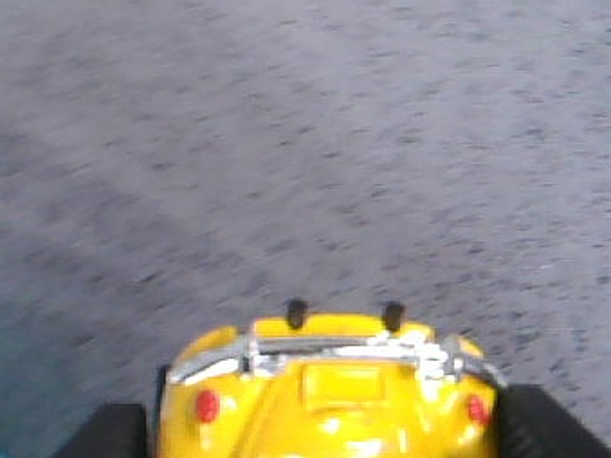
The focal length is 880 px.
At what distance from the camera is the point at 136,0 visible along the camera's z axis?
34.1 cm

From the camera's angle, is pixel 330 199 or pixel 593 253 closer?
pixel 593 253

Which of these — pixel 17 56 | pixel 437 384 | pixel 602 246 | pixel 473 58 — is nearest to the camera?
pixel 437 384

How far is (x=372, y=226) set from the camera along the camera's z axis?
0.305m

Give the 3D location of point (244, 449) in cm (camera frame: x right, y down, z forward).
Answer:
(-0.7, 2.6, 10.3)

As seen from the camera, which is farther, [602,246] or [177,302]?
[177,302]

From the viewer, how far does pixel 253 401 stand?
0.346 ft

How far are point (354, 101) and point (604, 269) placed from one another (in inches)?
4.08

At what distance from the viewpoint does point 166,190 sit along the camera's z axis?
0.324 meters

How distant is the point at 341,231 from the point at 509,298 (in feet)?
0.202

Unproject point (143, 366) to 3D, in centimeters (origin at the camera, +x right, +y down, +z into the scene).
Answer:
(-5.7, 4.8, 31.4)

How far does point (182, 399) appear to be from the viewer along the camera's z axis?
0.108m

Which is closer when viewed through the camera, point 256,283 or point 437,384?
point 437,384

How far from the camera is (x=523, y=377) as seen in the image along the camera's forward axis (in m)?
0.285

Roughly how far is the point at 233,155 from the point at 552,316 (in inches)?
4.93

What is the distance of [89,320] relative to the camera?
1.055 ft

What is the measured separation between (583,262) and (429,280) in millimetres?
50

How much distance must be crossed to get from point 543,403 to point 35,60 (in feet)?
0.933

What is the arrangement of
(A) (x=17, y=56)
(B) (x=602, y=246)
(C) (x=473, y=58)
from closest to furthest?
(B) (x=602, y=246) < (C) (x=473, y=58) < (A) (x=17, y=56)

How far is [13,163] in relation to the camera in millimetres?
339

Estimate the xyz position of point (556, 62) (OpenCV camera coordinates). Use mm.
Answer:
(86, -57, 300)

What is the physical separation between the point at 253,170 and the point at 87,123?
0.222ft

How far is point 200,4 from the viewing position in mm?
335
